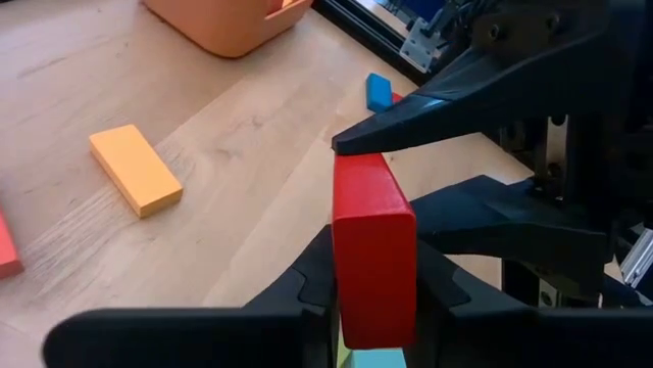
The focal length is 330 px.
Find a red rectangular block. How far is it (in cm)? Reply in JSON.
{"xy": [374, 245], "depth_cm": 6.4}
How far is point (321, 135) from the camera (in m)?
0.33
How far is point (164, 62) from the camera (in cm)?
29.0
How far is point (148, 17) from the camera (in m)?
0.31
